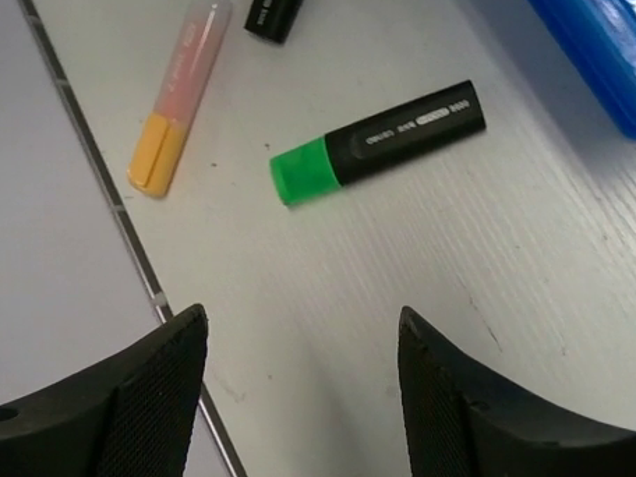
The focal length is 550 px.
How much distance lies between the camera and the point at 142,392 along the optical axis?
9.5 centimetres

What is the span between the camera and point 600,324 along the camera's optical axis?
0.753ft

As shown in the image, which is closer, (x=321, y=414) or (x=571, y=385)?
(x=571, y=385)

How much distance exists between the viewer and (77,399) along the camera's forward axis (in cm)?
8.3

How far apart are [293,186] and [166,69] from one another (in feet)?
0.348

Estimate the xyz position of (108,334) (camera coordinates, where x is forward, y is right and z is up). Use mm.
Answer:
(338, -130, -59)

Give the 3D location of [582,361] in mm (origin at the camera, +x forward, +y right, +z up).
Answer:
(232, 114, -53)

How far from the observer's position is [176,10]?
1.061 ft

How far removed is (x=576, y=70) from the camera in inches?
9.25

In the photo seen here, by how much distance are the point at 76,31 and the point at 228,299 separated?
20.4 cm

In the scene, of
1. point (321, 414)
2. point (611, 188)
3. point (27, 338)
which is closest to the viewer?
point (611, 188)

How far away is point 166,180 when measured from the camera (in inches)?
12.42

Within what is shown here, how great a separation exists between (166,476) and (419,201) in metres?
0.186

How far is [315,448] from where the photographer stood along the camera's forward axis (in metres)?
0.283

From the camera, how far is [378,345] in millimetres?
270

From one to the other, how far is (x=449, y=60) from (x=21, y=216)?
0.962 ft

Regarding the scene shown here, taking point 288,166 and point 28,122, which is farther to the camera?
point 28,122

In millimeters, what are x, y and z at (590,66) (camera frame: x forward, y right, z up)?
(221, 110, 70)

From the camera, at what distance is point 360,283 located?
27.4cm

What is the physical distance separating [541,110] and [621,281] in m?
0.081

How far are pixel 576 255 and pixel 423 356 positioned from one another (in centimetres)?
15.8

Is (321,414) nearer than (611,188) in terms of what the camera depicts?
No

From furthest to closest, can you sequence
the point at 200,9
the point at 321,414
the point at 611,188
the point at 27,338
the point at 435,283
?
the point at 27,338 → the point at 200,9 → the point at 321,414 → the point at 435,283 → the point at 611,188
